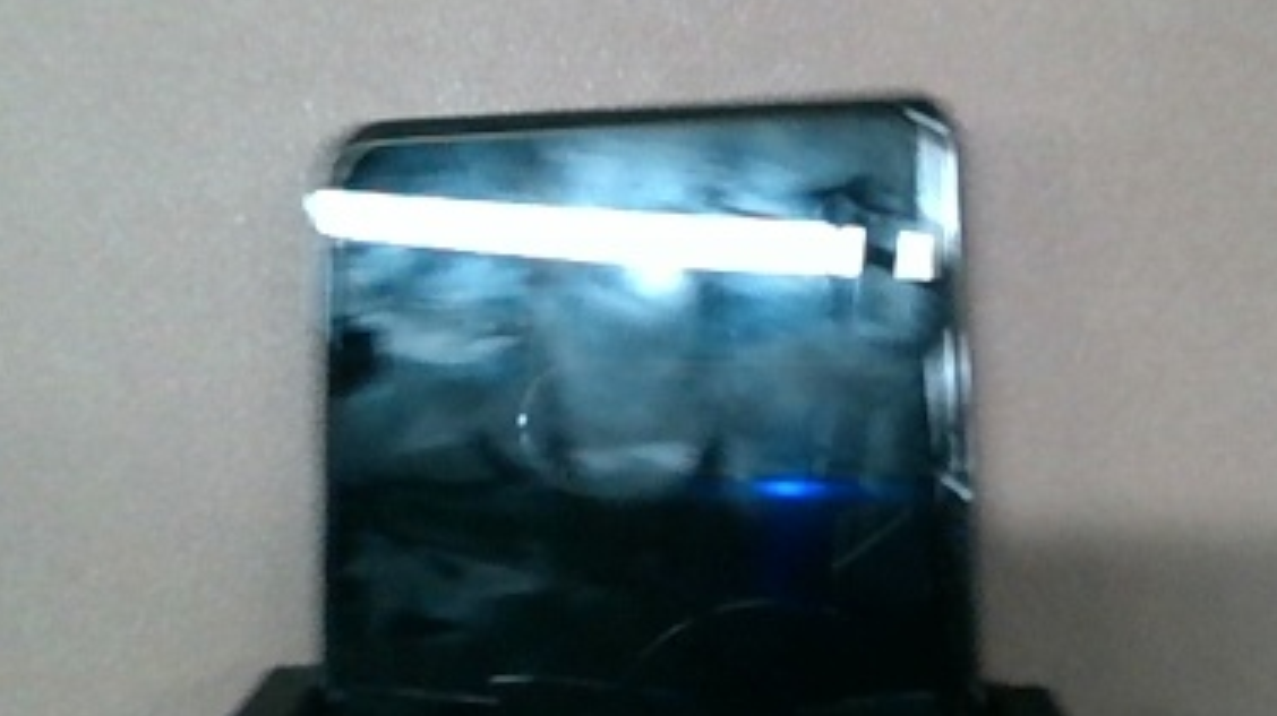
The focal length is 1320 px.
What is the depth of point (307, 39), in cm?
16.3
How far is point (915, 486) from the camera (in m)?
0.138
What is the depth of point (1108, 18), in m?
0.159
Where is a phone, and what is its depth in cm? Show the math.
Pixel: (657, 700)
Opposite edges: (328, 588), (973, 575)
Apparent size = √((973 - 328)² + (588 - 575)²) = 645 px
True size ≈ 6.9 cm
Depth = focal length × true size / apparent size = 1320 × 6.9 / 645 = 14.1 cm
